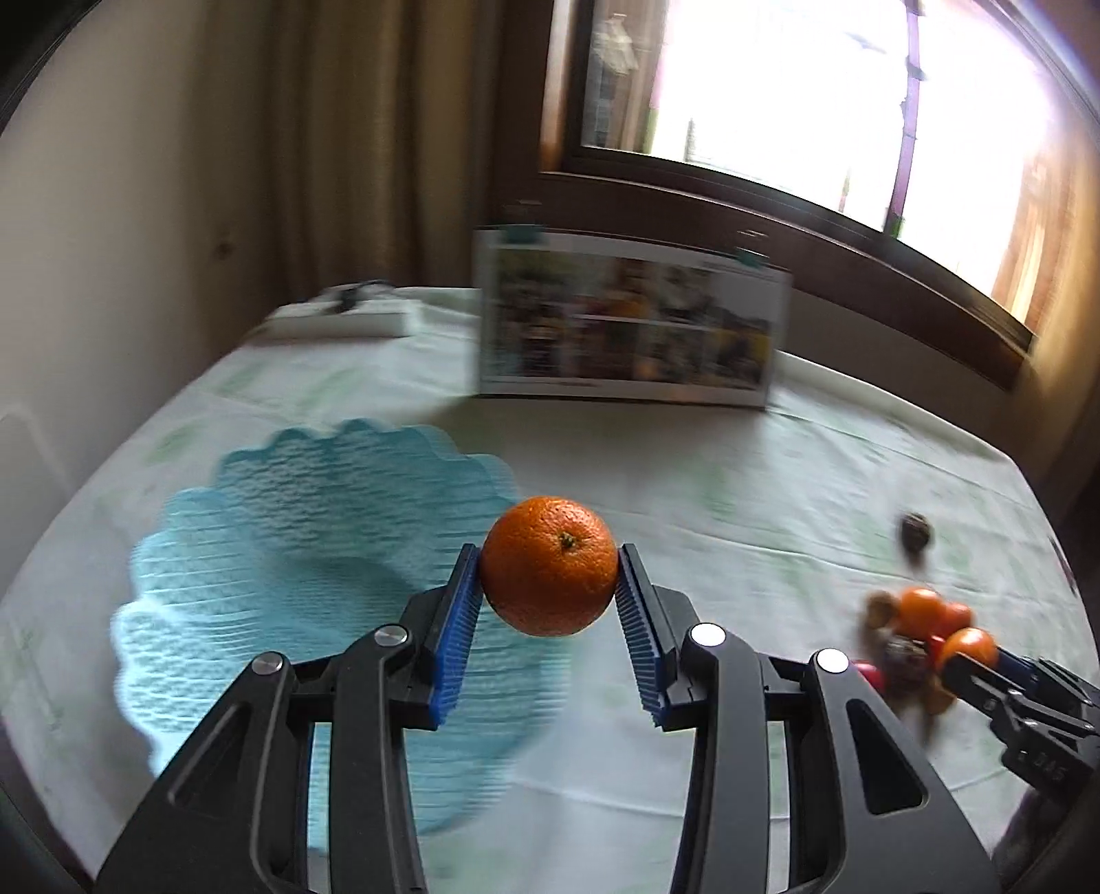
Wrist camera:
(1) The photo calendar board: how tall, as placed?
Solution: approximately 0.123 m
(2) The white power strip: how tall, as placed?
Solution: approximately 0.026 m
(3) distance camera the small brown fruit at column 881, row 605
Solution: approximately 0.193 m
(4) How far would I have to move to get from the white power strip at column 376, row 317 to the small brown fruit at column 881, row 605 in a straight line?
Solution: approximately 0.522 m
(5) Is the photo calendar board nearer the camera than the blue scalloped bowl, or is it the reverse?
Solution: the blue scalloped bowl
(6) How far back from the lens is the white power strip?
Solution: approximately 0.422 m
